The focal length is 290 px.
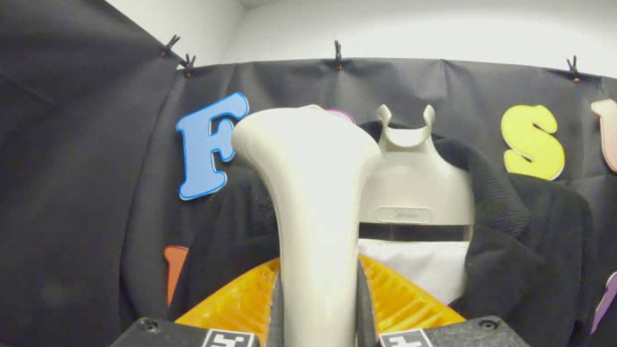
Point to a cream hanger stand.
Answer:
(411, 173)

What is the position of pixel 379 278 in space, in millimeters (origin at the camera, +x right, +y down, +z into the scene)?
(31, 56, 122)

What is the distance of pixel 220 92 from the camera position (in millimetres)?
935

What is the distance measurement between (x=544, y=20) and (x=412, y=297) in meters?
1.507

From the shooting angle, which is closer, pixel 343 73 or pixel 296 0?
pixel 343 73

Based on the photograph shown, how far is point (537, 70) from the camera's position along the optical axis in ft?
2.126

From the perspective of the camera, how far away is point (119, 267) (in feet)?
2.171

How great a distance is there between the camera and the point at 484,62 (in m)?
0.729

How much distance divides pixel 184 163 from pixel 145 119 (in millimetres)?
230

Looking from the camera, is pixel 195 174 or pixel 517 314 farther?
pixel 195 174

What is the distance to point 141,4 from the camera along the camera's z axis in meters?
1.046

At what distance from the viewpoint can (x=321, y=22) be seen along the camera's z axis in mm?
1411

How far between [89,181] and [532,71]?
1397 mm

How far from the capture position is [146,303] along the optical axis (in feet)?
2.077

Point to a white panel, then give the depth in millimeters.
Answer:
(429, 268), 197 millimeters

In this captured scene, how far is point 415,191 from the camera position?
22.0cm

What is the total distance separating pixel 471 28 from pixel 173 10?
157.8cm

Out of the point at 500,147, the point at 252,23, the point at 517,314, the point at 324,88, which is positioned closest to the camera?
the point at 517,314

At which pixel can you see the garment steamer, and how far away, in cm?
[314, 219], 13.2 cm

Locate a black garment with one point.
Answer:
(522, 236)

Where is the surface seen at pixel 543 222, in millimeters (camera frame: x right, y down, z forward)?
(193, 55, 177)
